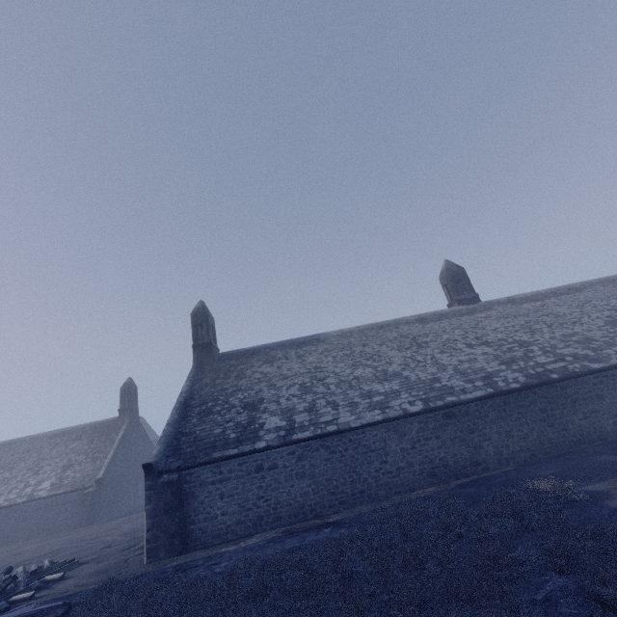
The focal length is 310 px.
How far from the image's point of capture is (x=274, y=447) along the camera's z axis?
41.4 feet

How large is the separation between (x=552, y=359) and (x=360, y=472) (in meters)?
11.2

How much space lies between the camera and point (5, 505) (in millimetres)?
25094

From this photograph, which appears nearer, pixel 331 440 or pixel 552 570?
pixel 552 570

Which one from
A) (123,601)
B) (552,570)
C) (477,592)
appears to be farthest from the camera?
(123,601)

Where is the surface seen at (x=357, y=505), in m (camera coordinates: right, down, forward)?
(1.90, 7.70, 12.05)

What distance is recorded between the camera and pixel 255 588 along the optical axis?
611 cm

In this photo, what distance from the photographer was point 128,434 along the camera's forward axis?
105 feet

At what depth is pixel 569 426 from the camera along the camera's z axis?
527 inches

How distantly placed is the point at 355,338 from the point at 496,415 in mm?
8907

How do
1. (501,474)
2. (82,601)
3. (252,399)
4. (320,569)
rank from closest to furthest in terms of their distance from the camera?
(320,569), (82,601), (501,474), (252,399)

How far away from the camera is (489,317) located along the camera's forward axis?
817 inches

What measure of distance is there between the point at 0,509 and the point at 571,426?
40.0 m

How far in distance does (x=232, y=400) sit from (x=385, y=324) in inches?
454

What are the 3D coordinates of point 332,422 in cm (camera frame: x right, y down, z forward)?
(102, 494, 1335)

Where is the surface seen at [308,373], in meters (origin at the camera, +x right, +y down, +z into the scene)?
(-0.03, 3.60, 17.05)

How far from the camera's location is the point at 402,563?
5.83m

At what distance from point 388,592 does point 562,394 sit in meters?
13.4

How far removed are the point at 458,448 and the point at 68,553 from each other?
1992 cm

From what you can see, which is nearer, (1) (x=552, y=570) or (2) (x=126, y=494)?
(1) (x=552, y=570)

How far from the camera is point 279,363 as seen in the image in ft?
60.3

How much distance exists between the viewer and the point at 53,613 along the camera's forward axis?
7.66 meters

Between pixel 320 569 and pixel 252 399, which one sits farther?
pixel 252 399
